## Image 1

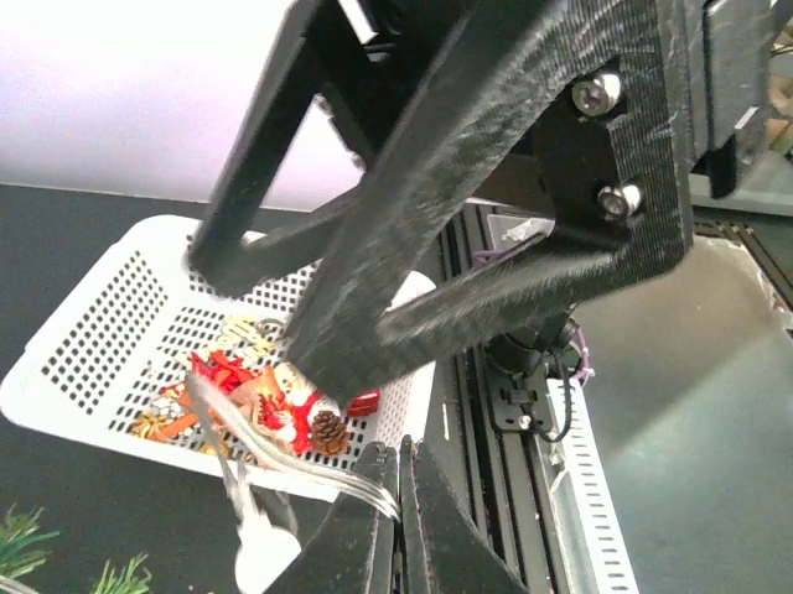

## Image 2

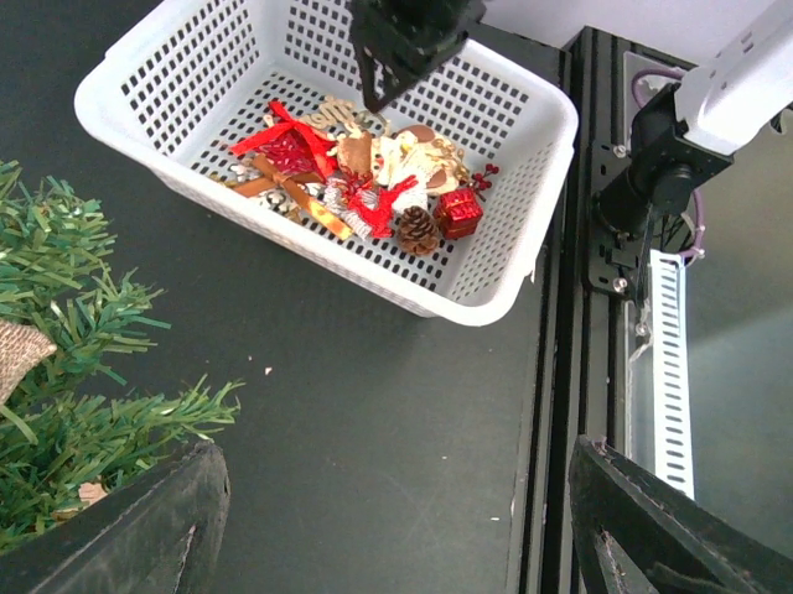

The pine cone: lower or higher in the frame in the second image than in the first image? higher
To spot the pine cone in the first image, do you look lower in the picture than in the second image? yes
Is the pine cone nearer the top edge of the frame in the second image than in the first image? yes
